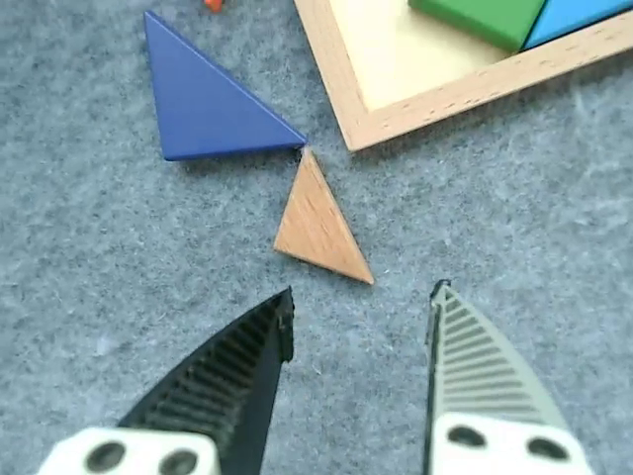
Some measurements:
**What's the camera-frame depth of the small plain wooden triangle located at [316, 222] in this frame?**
Roughly 14.4 cm

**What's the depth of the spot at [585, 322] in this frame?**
Roughly 14.5 cm

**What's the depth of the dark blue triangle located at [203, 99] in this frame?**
Roughly 14.1 cm

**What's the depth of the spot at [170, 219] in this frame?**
Roughly 15.8 cm

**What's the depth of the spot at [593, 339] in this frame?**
Roughly 14.6 cm

